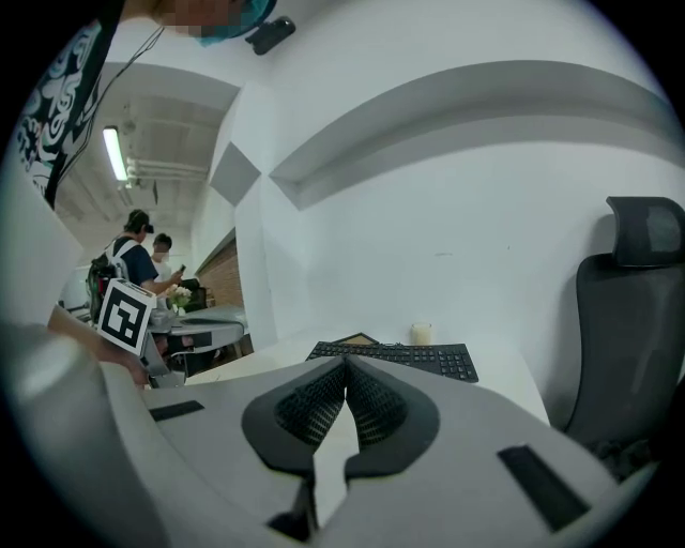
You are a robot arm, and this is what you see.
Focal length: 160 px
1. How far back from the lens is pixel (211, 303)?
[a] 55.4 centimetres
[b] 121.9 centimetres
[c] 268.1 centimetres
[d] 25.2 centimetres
c
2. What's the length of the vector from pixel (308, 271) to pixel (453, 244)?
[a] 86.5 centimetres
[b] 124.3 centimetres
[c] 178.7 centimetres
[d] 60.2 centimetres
d
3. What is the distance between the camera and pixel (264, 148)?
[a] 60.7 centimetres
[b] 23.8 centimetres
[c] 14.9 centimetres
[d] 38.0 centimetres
a
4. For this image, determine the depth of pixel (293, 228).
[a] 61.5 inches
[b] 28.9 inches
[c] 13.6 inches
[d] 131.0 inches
b
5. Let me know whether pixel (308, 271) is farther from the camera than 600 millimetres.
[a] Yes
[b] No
a
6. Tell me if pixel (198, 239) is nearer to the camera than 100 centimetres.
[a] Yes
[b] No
b
